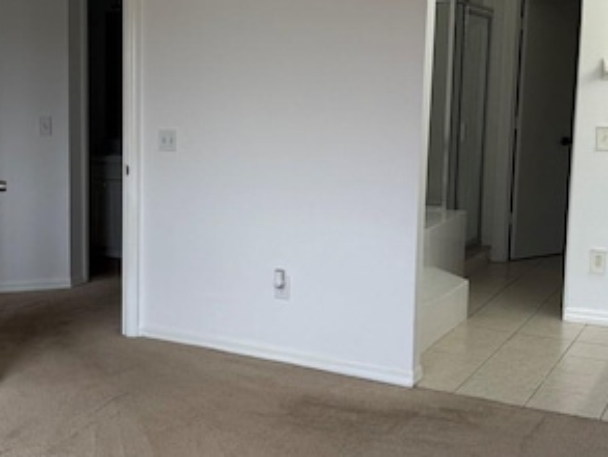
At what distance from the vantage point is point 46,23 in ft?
16.9

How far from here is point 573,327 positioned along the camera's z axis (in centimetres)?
510

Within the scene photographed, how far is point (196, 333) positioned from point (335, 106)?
1327 mm

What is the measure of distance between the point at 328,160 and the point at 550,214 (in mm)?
3670

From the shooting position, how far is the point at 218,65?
4.13 m

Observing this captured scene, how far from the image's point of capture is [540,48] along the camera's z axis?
6.83 m

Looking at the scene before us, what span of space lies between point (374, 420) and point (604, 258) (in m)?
2.23

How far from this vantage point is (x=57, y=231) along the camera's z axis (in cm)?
539

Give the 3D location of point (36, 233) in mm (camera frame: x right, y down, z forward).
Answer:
(-1654, 35, 5327)

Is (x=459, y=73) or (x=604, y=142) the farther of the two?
(x=459, y=73)

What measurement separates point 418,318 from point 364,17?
1315mm

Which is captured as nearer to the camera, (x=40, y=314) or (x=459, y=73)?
(x=40, y=314)

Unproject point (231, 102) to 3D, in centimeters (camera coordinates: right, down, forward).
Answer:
(-34, -59, 413)

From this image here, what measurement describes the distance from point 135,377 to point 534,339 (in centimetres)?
212

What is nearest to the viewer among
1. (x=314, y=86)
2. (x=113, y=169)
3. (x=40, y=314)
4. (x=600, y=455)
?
(x=600, y=455)

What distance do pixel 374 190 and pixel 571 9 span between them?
3791mm

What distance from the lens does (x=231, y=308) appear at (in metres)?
4.30

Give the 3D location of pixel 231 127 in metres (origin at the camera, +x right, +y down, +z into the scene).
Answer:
(-0.34, -0.47, 4.15)

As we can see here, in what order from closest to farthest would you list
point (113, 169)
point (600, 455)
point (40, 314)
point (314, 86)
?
point (600, 455) → point (314, 86) → point (40, 314) → point (113, 169)

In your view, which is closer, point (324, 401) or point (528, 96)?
point (324, 401)

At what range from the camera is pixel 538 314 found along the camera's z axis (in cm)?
533

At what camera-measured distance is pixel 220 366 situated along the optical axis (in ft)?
13.4

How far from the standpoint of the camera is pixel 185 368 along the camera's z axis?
401 centimetres
